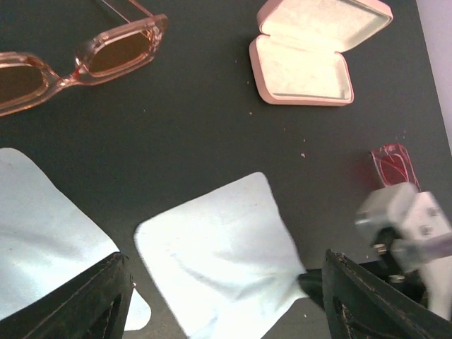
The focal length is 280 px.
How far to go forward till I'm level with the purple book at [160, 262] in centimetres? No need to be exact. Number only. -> not in the image
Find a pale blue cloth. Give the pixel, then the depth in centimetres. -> [219, 261], 22 cm
